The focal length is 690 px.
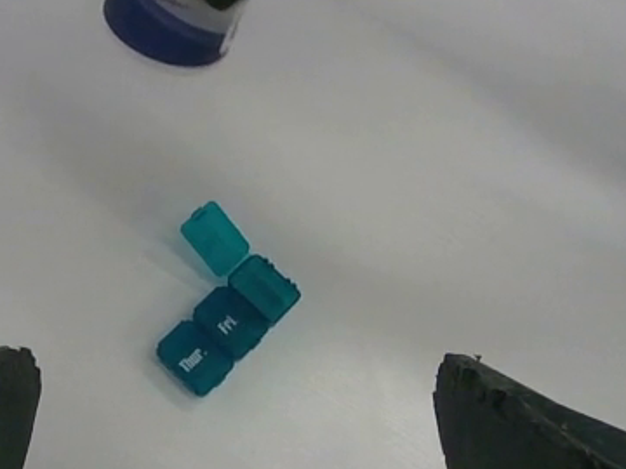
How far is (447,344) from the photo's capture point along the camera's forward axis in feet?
1.422

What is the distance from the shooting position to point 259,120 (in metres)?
0.468

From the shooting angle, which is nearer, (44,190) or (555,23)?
(44,190)

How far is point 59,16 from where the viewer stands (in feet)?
1.535

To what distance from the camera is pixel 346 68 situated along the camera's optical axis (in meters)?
0.500

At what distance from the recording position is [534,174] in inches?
19.60

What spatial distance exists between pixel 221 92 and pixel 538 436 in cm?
40.3

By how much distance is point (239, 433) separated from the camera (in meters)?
0.384

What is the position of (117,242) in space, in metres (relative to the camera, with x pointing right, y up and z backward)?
(-0.121, -0.005, -0.413)

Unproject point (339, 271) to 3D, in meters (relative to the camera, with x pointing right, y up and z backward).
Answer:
(0.016, -0.024, -0.437)

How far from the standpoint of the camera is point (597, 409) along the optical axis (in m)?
0.438

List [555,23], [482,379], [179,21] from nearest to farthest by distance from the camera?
1. [482,379]
2. [179,21]
3. [555,23]

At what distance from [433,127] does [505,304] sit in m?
0.134

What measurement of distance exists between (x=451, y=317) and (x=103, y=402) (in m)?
0.221

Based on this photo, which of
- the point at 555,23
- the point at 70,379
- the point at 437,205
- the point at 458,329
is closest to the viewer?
the point at 70,379

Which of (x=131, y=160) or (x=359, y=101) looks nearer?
(x=131, y=160)

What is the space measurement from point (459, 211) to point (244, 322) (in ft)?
0.573

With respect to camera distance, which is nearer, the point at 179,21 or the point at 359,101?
the point at 179,21

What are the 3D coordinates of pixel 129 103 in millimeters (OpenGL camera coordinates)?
(-122, 87, -452)

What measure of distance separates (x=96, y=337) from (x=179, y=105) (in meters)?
0.168

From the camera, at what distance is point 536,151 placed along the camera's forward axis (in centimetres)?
50.6

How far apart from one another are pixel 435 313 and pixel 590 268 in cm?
11.9

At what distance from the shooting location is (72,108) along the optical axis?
1.451 ft
